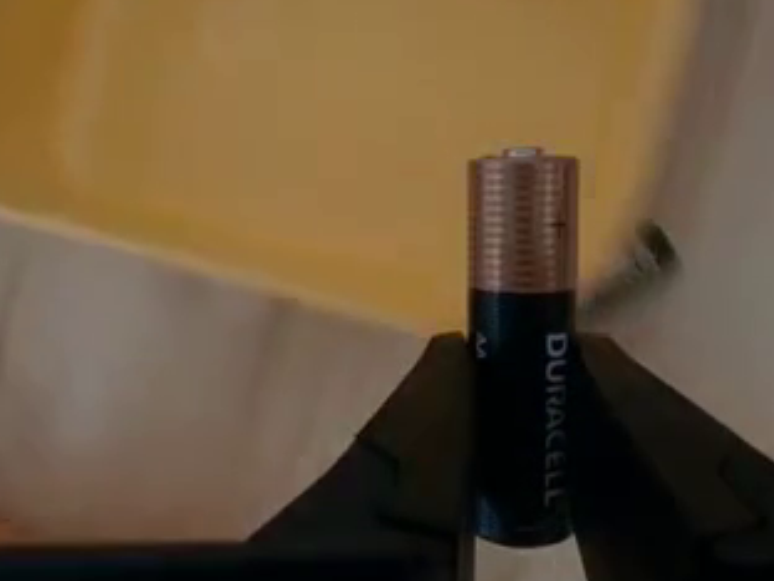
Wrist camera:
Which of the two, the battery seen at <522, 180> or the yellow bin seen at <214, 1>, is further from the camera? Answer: That's the yellow bin.
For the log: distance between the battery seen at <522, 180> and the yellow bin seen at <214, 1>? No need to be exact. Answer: About 8in, straight-line.
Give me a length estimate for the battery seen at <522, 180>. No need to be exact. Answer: Around 2in long.
